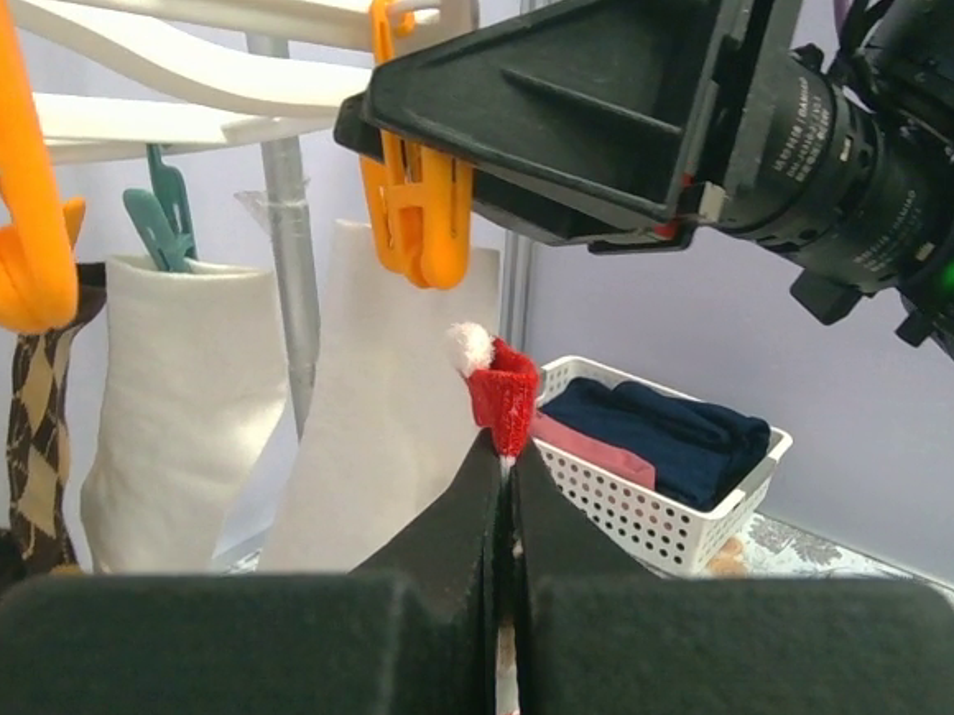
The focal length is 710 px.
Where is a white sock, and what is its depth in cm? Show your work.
Location: (199, 365)
Opposite edges: (102, 411), (272, 431)
Size in pixels = √((272 − 102)² + (431 − 411)²) = 171 px
True size ≈ 8.7 cm
Distance = focal length × true size ÷ size in pixels = 710 × 8.7 ÷ 171 = 36.1 cm
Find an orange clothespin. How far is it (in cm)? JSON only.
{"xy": [416, 183], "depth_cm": 18.9}
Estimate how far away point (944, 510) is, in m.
0.736
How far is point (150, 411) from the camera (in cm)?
37.0
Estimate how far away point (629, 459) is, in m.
0.686
